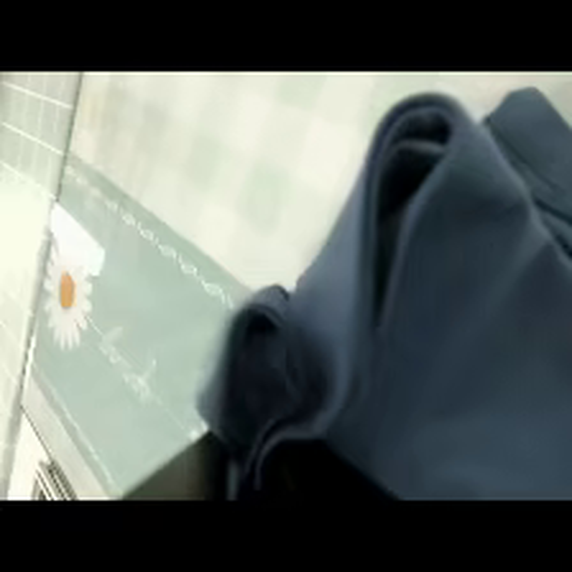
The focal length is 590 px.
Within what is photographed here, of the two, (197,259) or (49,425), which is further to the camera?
(49,425)

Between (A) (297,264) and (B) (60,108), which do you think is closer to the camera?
(A) (297,264)

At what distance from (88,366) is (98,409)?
0.048 m

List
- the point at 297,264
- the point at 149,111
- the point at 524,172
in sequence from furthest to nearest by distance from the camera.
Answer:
the point at 149,111
the point at 297,264
the point at 524,172

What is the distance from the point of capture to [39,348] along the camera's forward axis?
71.1 cm

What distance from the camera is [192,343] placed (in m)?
0.456

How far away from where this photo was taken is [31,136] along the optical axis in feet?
2.330

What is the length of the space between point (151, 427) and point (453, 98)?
0.355 m

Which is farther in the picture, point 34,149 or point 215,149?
point 34,149

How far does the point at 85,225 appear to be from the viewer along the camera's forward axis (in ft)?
1.980

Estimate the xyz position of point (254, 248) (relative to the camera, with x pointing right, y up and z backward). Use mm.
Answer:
(4, 47, -396)

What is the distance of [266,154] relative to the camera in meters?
0.383

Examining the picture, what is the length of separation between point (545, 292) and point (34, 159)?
62.5 cm

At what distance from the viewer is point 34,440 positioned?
0.731 meters

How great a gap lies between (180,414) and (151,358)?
6.1 centimetres

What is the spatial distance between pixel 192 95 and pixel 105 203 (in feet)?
0.537

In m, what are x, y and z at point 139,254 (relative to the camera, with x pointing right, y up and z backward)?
(-0.097, 0.057, -0.519)

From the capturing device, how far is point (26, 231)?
735 millimetres

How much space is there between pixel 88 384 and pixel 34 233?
0.734 ft

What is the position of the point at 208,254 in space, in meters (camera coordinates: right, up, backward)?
(-0.030, 0.048, -0.438)

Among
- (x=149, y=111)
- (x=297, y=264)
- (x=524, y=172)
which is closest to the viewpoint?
(x=524, y=172)

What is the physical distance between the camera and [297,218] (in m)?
0.363

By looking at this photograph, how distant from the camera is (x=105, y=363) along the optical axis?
575 mm
